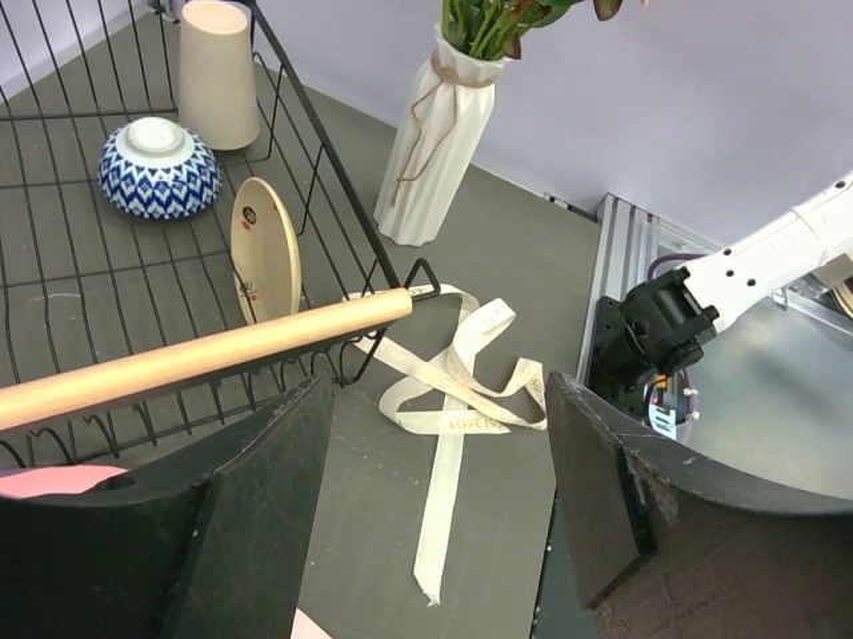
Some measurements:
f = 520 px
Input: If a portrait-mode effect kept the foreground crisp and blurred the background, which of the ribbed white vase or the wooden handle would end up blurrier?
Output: The ribbed white vase.
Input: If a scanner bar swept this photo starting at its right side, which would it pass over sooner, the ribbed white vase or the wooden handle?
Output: The ribbed white vase.
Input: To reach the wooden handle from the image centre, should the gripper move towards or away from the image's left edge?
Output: Towards.
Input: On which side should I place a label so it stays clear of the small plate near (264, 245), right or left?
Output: Right.
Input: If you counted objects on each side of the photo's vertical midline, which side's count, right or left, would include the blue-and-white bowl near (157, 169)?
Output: Left.
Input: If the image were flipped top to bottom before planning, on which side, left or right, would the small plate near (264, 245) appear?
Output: Left.
